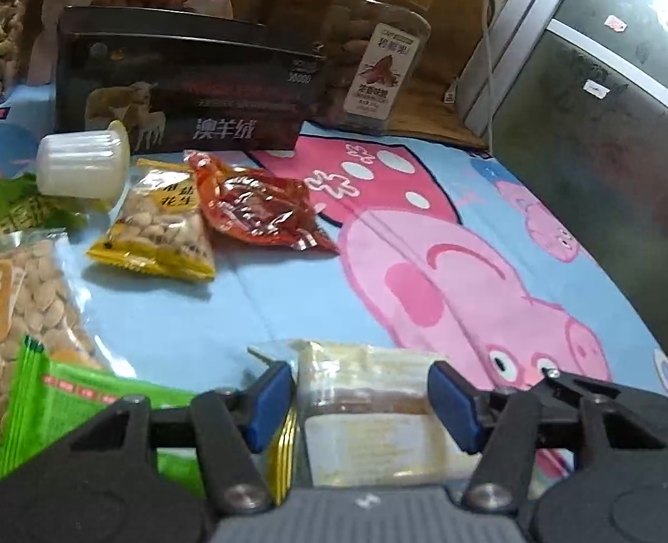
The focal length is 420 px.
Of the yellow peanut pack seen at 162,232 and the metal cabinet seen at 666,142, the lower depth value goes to the yellow peanut pack.
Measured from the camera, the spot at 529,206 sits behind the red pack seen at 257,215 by 9.6 in.
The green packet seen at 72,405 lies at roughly 4.3 in from the camera.
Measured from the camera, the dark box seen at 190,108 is 10.3 in away.
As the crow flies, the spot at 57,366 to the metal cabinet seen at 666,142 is 26.1 in.
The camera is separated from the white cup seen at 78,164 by 6.8 in.
